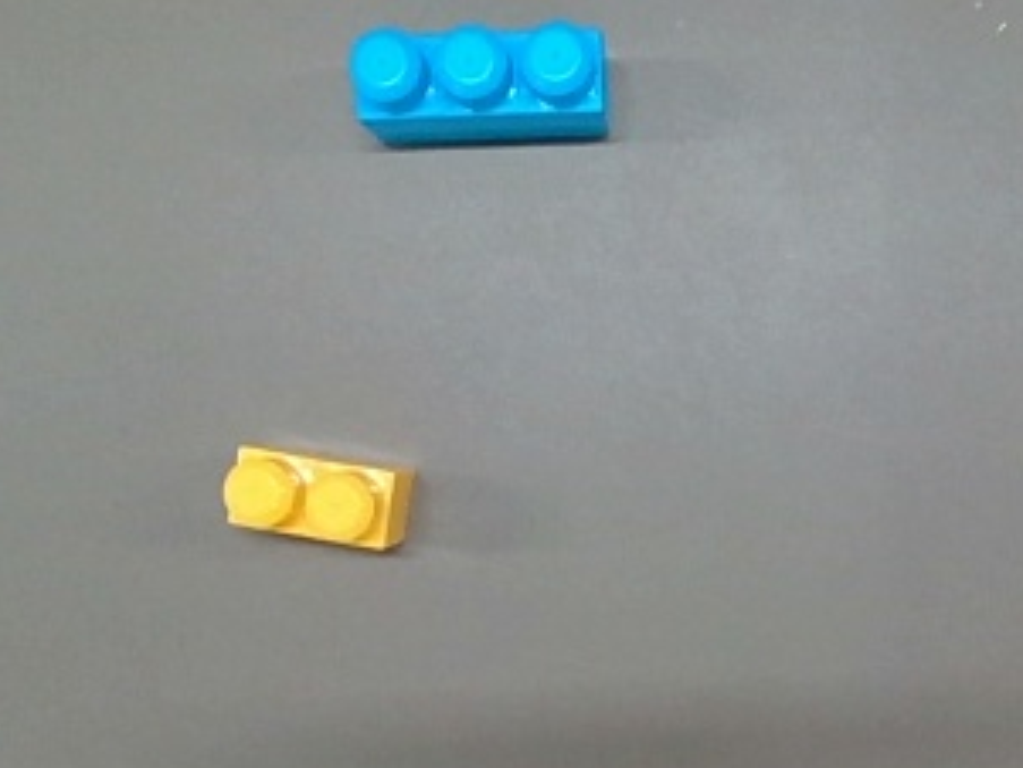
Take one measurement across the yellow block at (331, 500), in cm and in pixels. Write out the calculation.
Real span ≈ 6.7 cm
Opposite edges: (226, 485), (404, 512)
Apparent span = √((404 - 226)² + (512 - 485)²) = 180 px
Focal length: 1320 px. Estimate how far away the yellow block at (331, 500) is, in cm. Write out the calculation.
Distance = focal length × real span / apparent span = 1320 × 6.7 / 180 = 49.1 cm
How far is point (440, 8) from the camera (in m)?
0.532
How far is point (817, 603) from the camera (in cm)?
54.8
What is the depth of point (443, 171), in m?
0.537
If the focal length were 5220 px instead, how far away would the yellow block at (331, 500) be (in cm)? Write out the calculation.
Distance = focal length × real span / apparent span = 5220 × 6.7 / 180 = 194.3 cm
